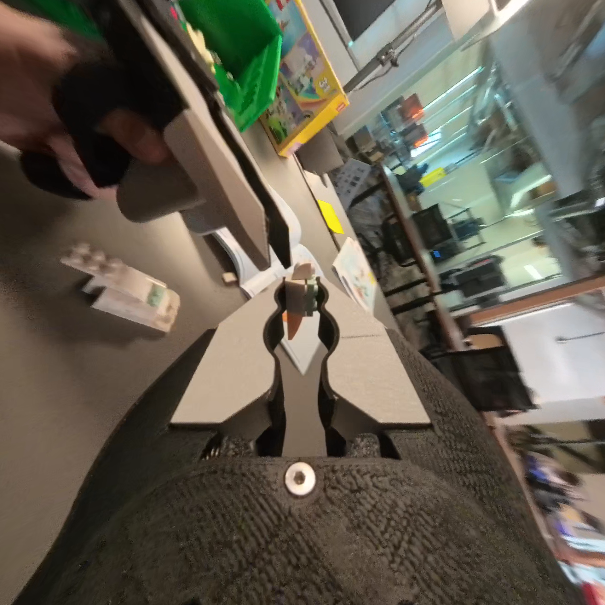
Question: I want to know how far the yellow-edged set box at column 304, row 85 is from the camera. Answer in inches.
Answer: 16.3 in

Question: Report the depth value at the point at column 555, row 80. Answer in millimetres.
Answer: 3354 mm

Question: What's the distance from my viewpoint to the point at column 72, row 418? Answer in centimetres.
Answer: 13.5 cm

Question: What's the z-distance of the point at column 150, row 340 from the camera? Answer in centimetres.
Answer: 18.0 cm

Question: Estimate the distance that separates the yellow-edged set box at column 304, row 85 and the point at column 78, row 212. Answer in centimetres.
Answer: 41.0 cm

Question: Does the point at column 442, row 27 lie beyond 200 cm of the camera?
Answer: yes

